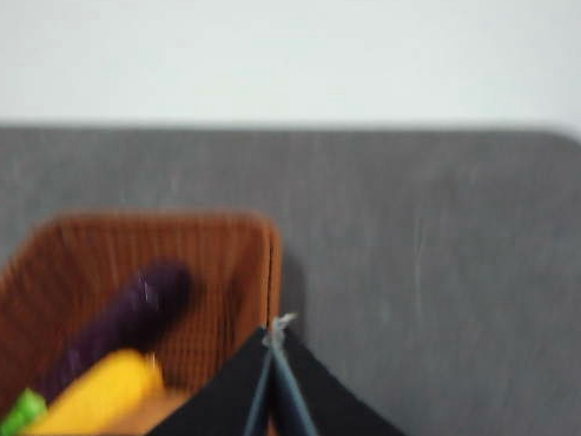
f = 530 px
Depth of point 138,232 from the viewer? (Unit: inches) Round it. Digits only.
17
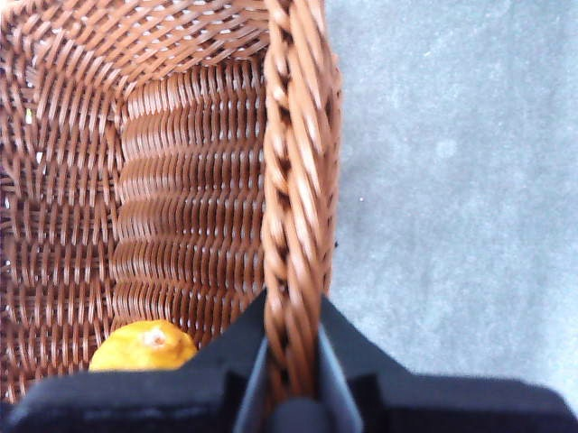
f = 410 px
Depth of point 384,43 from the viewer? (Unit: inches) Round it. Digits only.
10
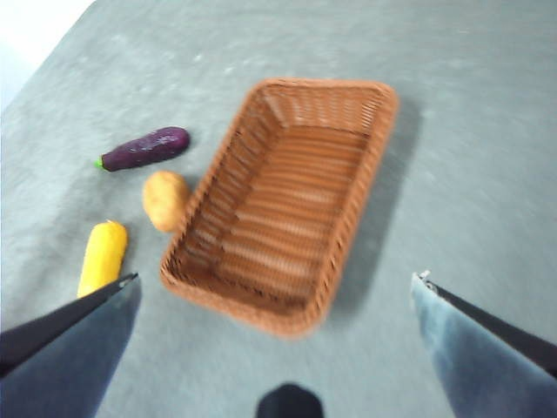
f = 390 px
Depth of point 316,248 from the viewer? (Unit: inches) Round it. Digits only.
17
